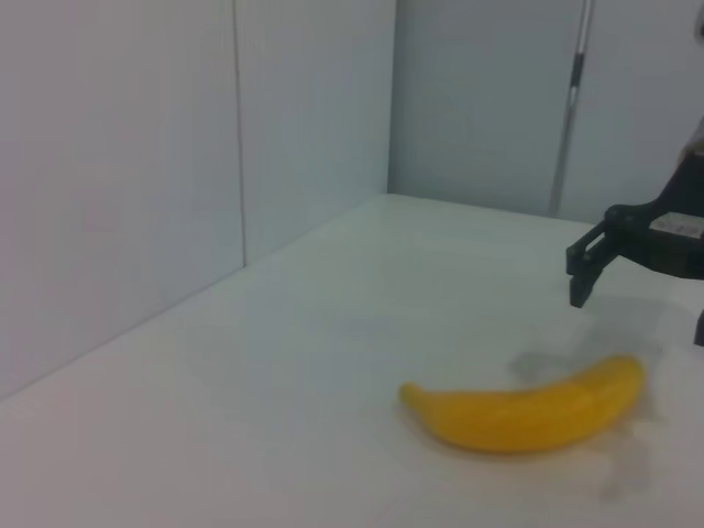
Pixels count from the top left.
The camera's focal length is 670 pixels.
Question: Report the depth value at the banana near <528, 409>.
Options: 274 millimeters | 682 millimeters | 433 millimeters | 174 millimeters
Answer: 433 millimeters

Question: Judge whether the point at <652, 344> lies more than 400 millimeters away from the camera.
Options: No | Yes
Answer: Yes

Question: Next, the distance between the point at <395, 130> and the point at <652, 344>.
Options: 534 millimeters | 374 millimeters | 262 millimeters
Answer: 534 millimeters

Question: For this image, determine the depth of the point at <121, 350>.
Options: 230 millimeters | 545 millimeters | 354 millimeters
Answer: 545 millimeters

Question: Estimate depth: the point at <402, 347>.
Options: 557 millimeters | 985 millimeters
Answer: 557 millimeters

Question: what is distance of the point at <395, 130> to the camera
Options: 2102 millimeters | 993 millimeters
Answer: 993 millimeters

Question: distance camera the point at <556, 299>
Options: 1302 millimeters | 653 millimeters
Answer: 653 millimeters

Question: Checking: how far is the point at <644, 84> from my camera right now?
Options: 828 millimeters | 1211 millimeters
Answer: 828 millimeters

